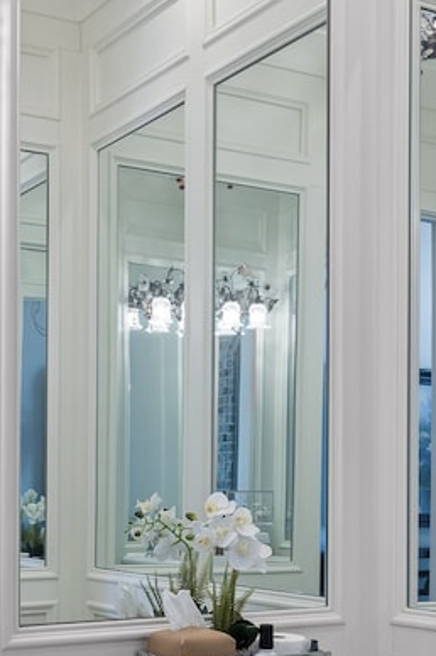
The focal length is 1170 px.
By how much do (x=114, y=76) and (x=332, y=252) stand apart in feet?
2.02

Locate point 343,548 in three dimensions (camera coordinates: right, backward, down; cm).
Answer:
(28, -258, 49)

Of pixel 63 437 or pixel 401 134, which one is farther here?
pixel 401 134

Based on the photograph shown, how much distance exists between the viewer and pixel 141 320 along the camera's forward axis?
241 cm

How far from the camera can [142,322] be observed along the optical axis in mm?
2414

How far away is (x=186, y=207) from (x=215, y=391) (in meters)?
0.39

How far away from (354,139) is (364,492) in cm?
78

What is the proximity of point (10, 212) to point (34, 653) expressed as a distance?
0.84m

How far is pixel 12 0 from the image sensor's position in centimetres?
229

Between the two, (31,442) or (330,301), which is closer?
(31,442)

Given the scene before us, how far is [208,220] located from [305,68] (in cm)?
43

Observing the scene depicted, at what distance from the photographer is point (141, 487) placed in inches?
93.0

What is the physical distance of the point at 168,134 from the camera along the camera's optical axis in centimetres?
250

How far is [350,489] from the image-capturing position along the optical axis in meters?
2.61

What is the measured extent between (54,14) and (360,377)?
39.5 inches

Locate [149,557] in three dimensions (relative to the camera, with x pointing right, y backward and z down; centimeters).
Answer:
(-14, -235, 47)

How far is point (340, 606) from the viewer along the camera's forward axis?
256 centimetres

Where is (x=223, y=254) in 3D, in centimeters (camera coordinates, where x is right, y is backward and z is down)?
(1, -255, -15)

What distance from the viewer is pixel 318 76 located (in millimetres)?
2714

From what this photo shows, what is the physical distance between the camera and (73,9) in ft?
7.78
